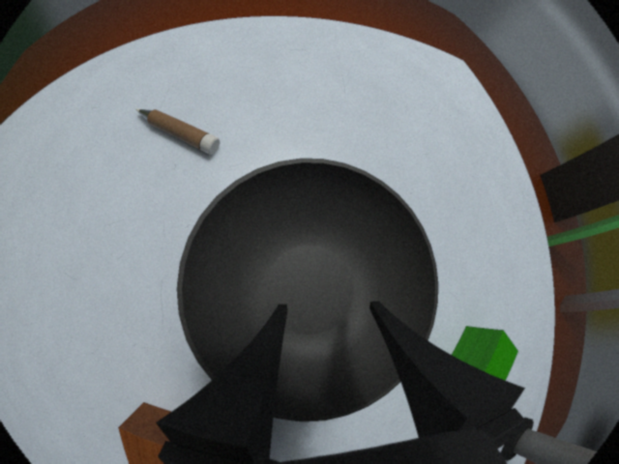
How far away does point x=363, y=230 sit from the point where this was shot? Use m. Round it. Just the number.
0.15
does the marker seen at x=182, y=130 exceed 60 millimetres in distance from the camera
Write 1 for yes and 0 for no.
1
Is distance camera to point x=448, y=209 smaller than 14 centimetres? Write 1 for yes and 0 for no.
0
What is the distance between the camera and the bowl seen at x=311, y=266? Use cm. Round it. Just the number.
15
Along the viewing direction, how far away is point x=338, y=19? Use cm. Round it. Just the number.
121
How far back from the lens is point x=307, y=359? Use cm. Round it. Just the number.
13
